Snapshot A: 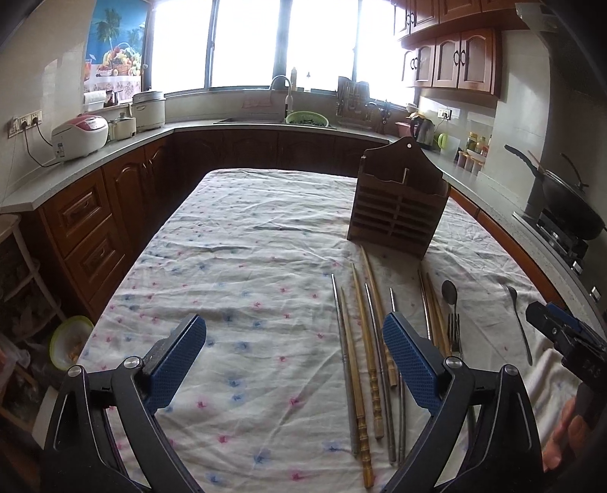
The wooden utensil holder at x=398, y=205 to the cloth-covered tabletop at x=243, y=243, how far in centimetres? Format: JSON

{"answer_cm": 24}

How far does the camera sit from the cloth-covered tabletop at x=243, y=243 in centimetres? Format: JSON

{"answer_cm": 35}

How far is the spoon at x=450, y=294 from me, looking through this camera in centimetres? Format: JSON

{"answer_cm": 27}

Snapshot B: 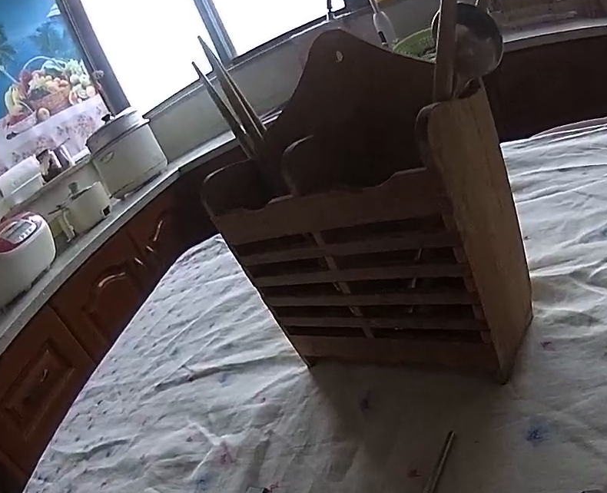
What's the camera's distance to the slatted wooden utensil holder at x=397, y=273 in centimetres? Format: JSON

{"answer_cm": 21}

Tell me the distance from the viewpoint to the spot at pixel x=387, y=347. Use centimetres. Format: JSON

{"answer_cm": 25}

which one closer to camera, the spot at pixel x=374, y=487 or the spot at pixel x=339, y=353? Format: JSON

{"answer": "spot at pixel x=374, y=487"}

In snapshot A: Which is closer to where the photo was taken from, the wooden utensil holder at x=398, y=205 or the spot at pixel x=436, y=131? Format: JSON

{"answer": "wooden utensil holder at x=398, y=205"}

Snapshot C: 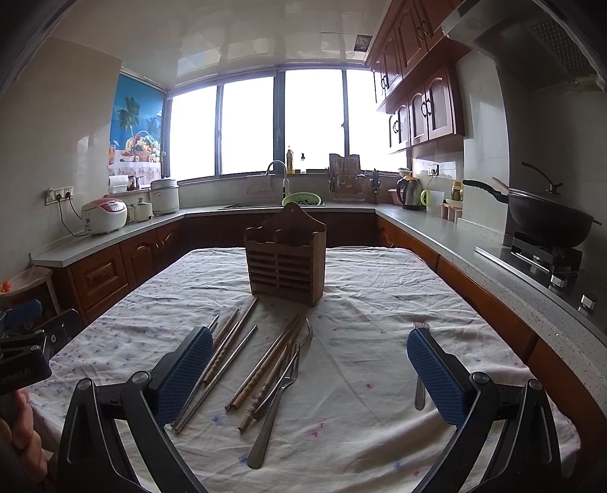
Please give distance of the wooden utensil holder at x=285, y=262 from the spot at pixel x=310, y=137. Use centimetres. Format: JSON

{"answer_cm": 205}

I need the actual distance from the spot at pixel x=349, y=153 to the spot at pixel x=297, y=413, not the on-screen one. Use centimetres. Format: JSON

{"answer_cm": 228}

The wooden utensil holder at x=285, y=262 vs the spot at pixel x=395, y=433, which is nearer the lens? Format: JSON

{"answer": "spot at pixel x=395, y=433"}

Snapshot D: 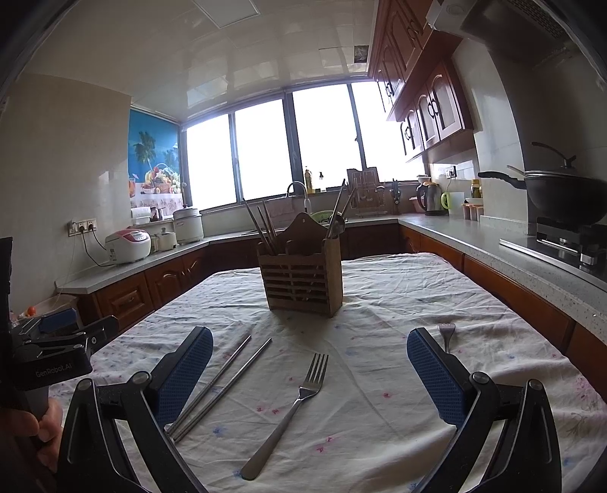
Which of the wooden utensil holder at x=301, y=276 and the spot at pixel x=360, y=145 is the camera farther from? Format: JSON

{"answer": "spot at pixel x=360, y=145"}

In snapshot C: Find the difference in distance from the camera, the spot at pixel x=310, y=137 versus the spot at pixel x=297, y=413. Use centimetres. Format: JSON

{"answer_cm": 186}

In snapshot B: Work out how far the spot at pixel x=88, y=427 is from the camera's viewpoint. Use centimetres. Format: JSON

{"answer_cm": 40}

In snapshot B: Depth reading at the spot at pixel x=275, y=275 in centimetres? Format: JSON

{"answer_cm": 27}

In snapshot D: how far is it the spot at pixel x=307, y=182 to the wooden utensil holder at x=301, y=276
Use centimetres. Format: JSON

{"answer_cm": 178}

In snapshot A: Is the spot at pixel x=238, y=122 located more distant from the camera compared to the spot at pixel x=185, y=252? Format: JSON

{"answer": true}

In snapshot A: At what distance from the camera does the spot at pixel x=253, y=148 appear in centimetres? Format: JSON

{"answer_cm": 137}

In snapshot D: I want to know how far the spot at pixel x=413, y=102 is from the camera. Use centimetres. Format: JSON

{"answer_cm": 130}

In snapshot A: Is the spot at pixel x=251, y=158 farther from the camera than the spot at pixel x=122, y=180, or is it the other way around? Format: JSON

{"answer": "spot at pixel x=251, y=158"}

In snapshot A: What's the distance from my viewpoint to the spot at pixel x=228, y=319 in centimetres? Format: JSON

{"answer_cm": 24}

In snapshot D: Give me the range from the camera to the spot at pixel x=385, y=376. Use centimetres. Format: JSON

{"answer_cm": 23}

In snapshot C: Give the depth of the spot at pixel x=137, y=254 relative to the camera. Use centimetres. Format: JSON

{"answer_cm": 110}

